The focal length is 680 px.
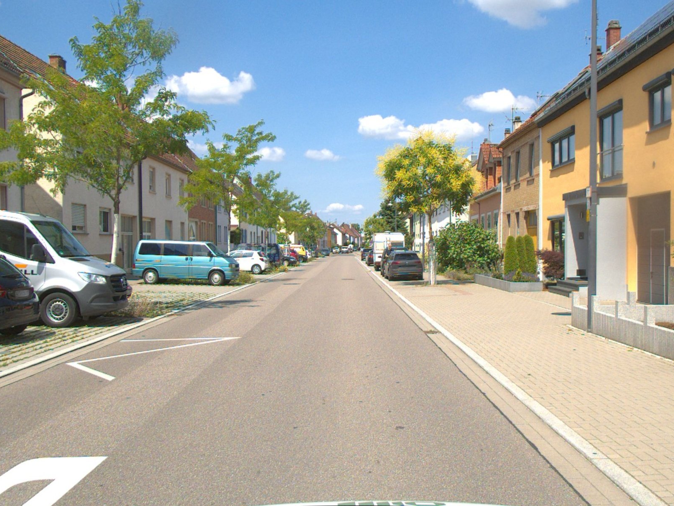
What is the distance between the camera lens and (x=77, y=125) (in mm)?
17037

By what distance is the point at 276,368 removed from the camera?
29.7 feet

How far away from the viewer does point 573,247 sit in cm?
2220

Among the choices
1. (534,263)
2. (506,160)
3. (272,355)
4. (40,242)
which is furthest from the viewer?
(506,160)

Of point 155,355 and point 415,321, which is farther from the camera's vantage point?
point 415,321

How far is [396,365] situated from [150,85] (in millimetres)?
9800

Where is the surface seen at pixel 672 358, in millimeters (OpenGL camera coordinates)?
(4500, -1346, -9000)

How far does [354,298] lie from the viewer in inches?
877

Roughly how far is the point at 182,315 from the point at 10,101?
41.0ft

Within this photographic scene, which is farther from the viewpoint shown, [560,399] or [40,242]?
[40,242]

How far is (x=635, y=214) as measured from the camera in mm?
19743

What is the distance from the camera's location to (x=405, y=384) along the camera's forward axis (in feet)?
26.1

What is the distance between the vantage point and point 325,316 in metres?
16.2

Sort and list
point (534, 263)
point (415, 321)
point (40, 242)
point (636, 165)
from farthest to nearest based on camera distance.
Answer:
point (534, 263)
point (636, 165)
point (415, 321)
point (40, 242)

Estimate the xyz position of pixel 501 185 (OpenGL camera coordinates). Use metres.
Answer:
(9.16, 3.56, -37.67)

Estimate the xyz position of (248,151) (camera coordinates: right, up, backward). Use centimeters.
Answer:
(-423, 461, -3255)

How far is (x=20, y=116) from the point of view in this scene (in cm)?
2902

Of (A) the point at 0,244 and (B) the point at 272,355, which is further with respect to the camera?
(A) the point at 0,244

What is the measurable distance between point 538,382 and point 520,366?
1182mm

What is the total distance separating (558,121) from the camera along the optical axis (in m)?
26.8

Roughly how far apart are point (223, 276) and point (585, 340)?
21.1 m

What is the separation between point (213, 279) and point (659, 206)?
18.6 meters

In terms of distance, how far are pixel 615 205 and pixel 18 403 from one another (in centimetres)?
1729
